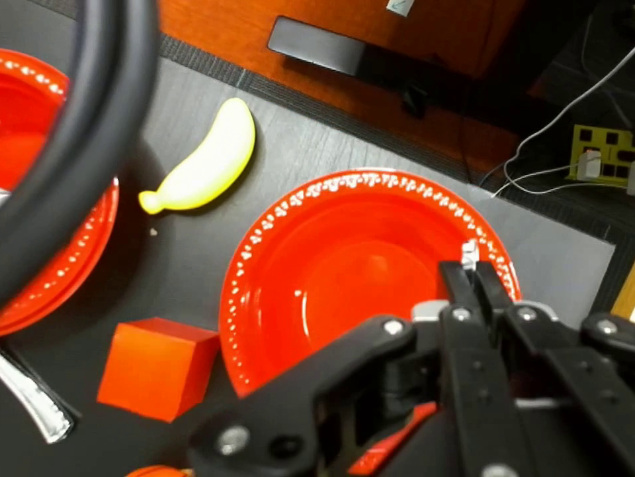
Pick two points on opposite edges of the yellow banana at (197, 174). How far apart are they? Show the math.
Physical span ≈ 8.5 cm
Edges: (166, 209), (253, 116)
Span in pixels = √((253 − 166)² + (209 − 116)²) = 127 px
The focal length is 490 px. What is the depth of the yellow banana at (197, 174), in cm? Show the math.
Distance from the camera = focal length × physical span ÷ span in pixels = 490 × 8.5 ÷ 127 = 32.8 cm
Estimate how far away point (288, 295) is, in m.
0.322
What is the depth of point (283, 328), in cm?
31.9
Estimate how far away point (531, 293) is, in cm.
33.5
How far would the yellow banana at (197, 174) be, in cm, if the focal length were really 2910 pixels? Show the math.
Distance from the camera = focal length × physical span ÷ span in pixels = 2910 × 8.5 ÷ 127 = 194.8 cm
